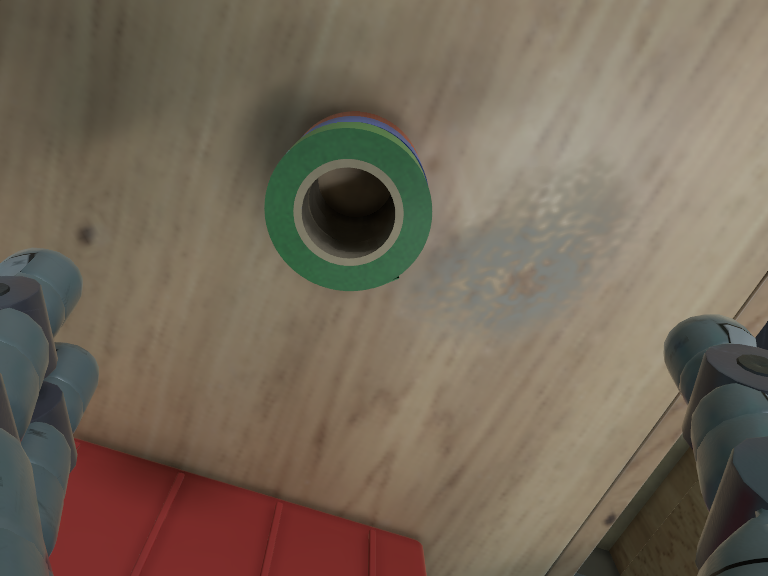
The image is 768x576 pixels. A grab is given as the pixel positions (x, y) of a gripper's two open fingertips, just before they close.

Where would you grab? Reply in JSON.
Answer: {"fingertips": [[251, 175], [449, 212]]}

